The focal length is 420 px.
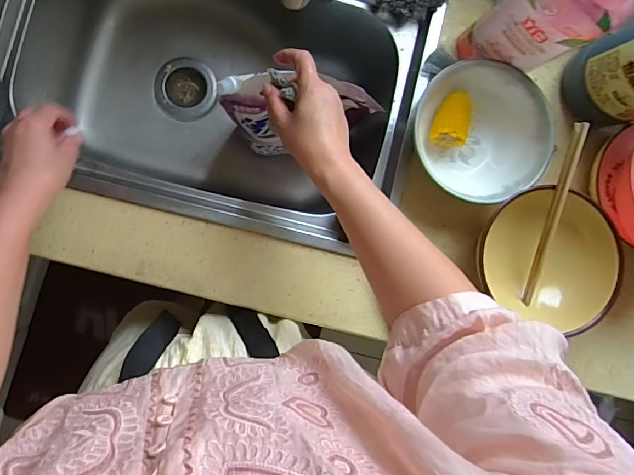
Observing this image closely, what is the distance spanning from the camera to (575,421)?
0.836 ft

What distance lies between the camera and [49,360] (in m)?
1.116

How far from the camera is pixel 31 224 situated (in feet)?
1.151

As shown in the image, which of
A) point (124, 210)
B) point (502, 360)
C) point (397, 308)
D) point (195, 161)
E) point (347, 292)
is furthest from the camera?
point (195, 161)

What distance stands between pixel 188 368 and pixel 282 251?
23.2 cm

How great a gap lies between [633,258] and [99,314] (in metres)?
1.233

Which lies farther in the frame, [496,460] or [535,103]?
[535,103]

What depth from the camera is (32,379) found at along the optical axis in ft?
3.563

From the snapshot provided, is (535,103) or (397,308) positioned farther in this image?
(535,103)

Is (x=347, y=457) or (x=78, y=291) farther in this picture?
(x=78, y=291)

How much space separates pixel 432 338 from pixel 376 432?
0.083 m

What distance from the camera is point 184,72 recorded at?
26.56 inches

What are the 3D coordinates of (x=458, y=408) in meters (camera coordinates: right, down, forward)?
(0.082, 0.102, 0.274)

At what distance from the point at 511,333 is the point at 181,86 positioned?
61.6cm

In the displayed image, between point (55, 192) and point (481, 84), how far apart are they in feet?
1.636

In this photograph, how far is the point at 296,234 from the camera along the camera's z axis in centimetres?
54.6

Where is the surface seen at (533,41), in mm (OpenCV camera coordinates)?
(229, -213, 462)

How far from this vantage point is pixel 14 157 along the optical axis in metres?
0.351

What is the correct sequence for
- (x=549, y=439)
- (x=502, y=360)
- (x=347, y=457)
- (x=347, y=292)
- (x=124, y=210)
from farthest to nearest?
(x=347, y=292) > (x=124, y=210) > (x=502, y=360) > (x=347, y=457) > (x=549, y=439)

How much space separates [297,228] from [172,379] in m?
0.268

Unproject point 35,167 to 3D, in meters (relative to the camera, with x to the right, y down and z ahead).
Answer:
(-0.263, -0.066, 0.356)

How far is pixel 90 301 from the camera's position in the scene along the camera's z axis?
3.896 feet

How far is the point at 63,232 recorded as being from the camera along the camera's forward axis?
0.488m
